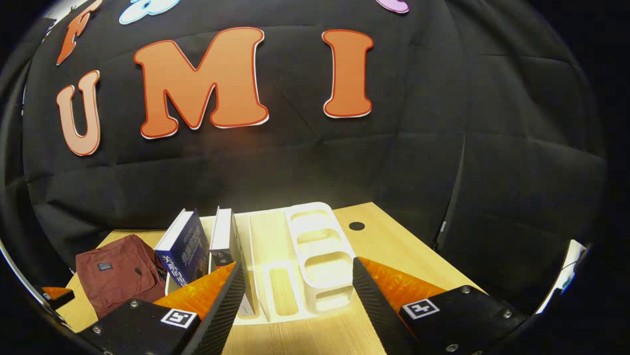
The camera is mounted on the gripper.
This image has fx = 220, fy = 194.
Range to pixel 337,16?
Answer: approx. 17.0 inches
Work out whether pixel 161,161 or pixel 195,70 is the more distant one.
Answer: pixel 161,161
What's the distance from my viewpoint to pixel 380,31?
Answer: approx. 19.3 inches
i need the depth for pixel 405,297
Answer: approx. 3.4 inches
If I drew a straight line from pixel 405,297 to pixel 380,31, how long would it be?
Answer: approx. 28.6 inches
Given 30 inches, is pixel 164,189 nearer the camera than that?
Answer: yes
For this image, determine the depth of pixel 358,118.
Answer: approx. 23.7 inches
